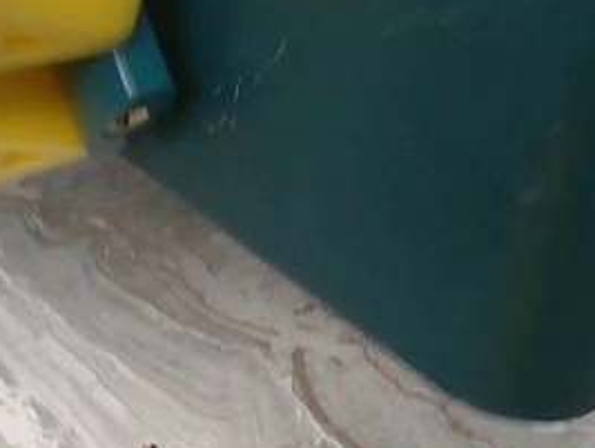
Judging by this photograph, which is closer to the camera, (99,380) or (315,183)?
(315,183)

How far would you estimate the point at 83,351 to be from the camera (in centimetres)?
21.4

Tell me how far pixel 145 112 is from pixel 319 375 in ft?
0.29

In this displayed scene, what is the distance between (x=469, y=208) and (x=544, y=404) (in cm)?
2.5

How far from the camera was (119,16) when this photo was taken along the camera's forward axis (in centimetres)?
11.1

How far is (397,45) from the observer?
0.09 m

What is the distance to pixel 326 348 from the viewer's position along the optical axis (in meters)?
0.19

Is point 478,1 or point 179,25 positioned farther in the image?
point 179,25

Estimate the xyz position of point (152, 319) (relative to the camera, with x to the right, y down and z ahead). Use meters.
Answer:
(-0.036, 0.024, 0.214)

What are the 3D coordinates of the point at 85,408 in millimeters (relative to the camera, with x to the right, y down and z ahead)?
(-51, 44, 203)

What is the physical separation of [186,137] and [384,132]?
1.62 inches

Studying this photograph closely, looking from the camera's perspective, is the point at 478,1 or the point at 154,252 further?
the point at 154,252

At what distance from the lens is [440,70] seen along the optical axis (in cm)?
8.6

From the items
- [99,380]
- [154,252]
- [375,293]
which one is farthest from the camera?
[154,252]

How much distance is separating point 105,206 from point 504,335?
6.81 inches

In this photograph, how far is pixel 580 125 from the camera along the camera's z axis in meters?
0.08

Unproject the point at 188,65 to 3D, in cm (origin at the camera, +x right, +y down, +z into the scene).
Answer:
(-1.5, -2.1, 12.1)

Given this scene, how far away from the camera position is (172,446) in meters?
0.19

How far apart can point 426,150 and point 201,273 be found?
135 mm

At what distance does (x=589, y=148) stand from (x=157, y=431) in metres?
0.14

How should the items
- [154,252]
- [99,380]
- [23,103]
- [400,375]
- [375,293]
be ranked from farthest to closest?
1. [154,252]
2. [99,380]
3. [400,375]
4. [23,103]
5. [375,293]

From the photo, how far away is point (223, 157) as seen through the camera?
0.398ft

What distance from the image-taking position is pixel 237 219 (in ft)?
0.41
